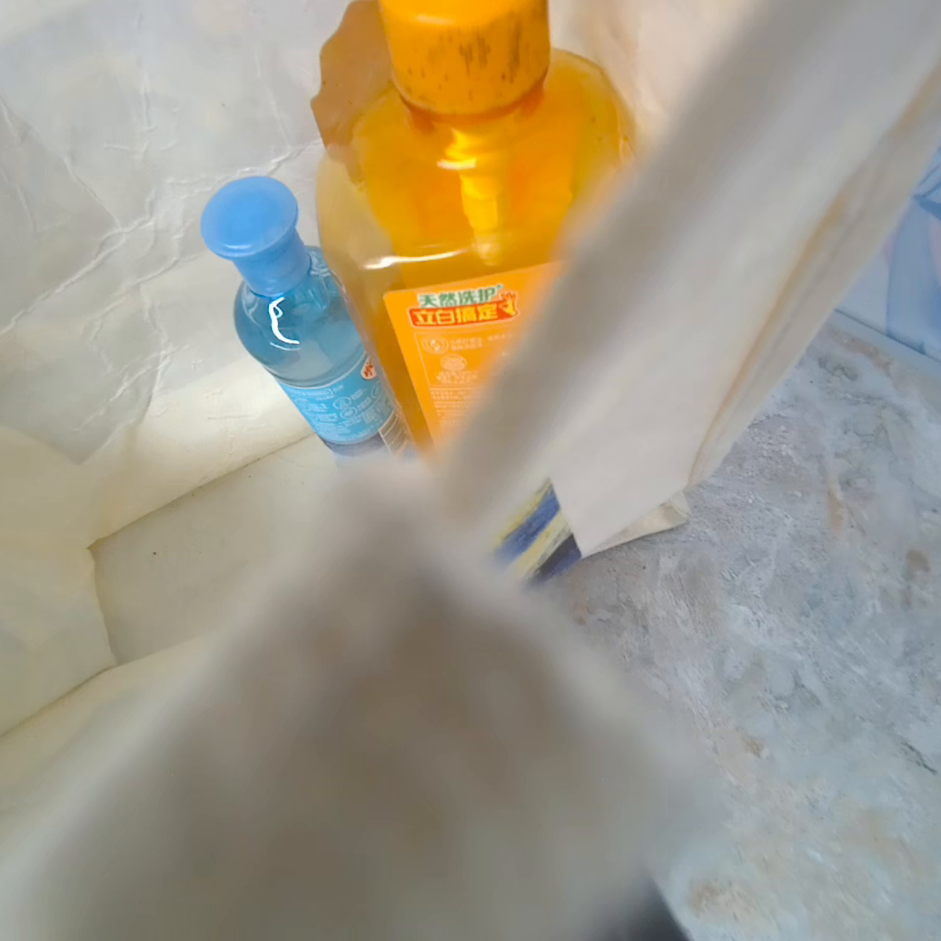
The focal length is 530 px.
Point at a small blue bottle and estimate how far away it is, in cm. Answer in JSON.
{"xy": [295, 328], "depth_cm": 19.4}
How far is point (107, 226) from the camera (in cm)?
21.8
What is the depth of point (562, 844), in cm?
6.9
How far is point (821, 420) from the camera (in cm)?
29.9
